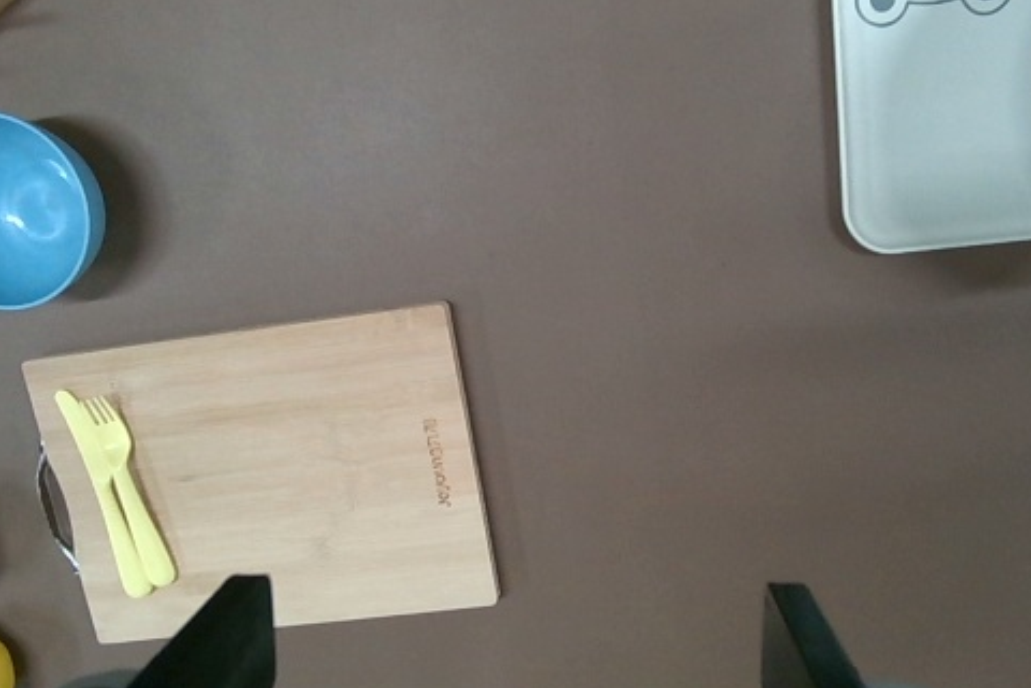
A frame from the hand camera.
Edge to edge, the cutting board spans 0.329 m.
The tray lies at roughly 0.574 m from the camera.
